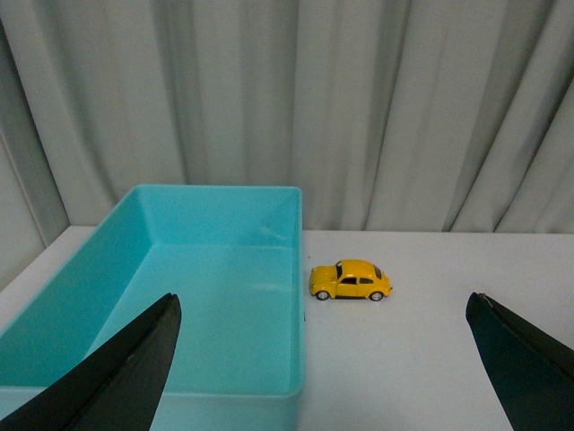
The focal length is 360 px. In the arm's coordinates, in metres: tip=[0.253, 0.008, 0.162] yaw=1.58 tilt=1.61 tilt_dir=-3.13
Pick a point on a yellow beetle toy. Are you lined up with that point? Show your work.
Yellow beetle toy: pixel (352, 281)
Where the gripper would land if lowered straight down: below the image
Offset right in the image ≈ 0.078 m
Offset up in the image ≈ 0.284 m
Image right, in the arm's axes = (cos(yaw), sin(yaw)) = (cos(1.58), sin(1.58)) = (-0.009, 1.000)
Image up, in the arm's axes = (-sin(yaw), cos(yaw)) = (-1.000, -0.009)
Move = offset right × image right + offset up × image up = 0.078 × (-0.009, 1.000) + 0.284 × (-1.000, -0.009) = (-0.285, 0.075) m
Goal = tip + move = (0.253, 0.008) + (-0.285, 0.075) = (-0.032, 0.083) m
Distance to move = √((-0.285)² + 0.075²) = 0.295 m
Lined up (within 0.02 m)? 0.295 ≥ 0.02, so no
